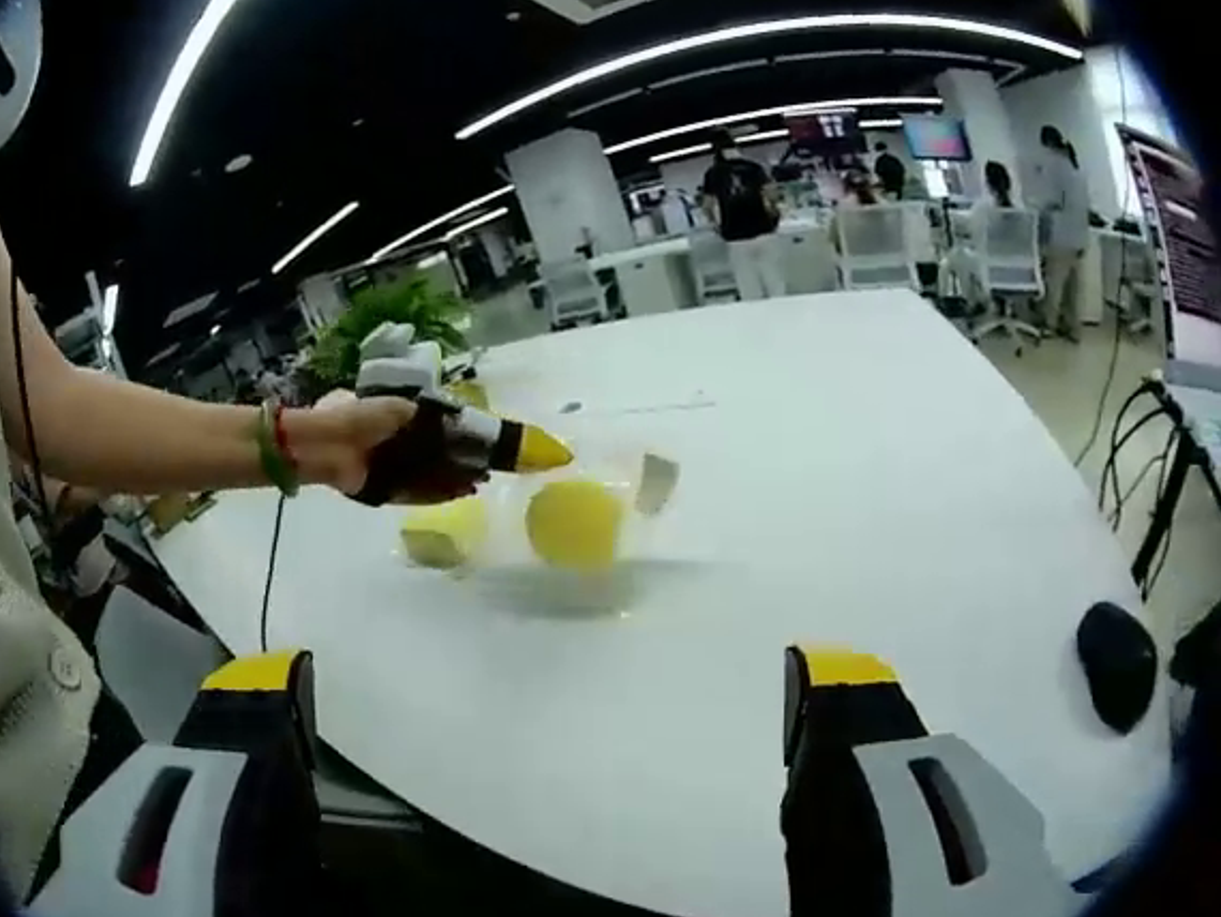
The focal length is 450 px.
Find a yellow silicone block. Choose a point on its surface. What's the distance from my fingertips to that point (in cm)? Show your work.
Where the fingertips would meet: at (585, 642), depth ≈ 12.8 cm
Yellow silicone block: at (577, 523), depth ≈ 35.4 cm
Forward = object depth - fingertip depth = 35.4 - 12.8 = 22.6 cm
Right of the fingertips ≈ 1.2 cm
Down from the fingertips ≈ -0.3 cm
Total distance = √(forward² + right² + down²) = √(22.6² + 1.2² + (-0.3)²) = 22.6 cm
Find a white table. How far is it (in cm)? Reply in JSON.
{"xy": [823, 508], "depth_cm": 35.2}
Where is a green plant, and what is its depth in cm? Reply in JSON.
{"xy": [373, 307], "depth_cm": 91.0}
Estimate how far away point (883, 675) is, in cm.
7.4
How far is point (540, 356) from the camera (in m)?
1.186
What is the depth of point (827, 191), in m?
2.406
